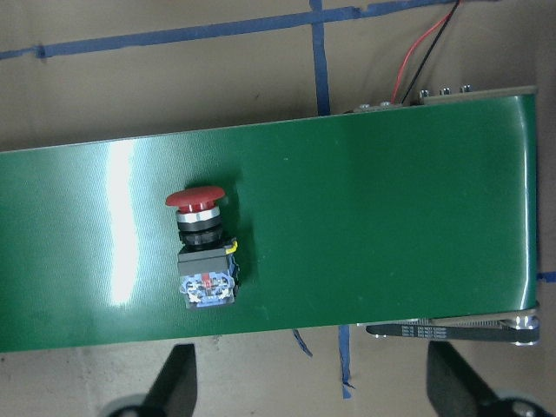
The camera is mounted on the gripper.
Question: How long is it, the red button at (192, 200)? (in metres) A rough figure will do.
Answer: It's about 0.04 metres long.

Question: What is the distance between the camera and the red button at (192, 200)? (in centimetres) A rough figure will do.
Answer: 26 centimetres or so.

